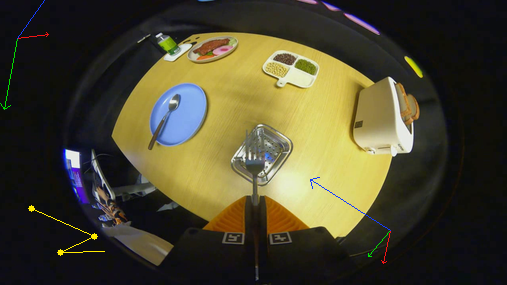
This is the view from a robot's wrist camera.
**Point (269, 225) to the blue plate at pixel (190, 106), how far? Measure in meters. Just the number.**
0.373

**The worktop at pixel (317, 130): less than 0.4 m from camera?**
yes

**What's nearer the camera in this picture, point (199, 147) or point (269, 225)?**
point (269, 225)

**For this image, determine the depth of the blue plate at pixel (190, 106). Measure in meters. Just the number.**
0.334

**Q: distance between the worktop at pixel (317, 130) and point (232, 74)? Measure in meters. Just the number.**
0.310

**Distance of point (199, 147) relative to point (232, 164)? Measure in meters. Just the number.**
0.100

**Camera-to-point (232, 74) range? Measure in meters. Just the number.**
0.350

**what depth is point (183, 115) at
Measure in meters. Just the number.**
0.332

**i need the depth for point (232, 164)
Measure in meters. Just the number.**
0.303

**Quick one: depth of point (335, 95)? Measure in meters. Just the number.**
0.316

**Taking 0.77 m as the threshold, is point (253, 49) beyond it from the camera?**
no

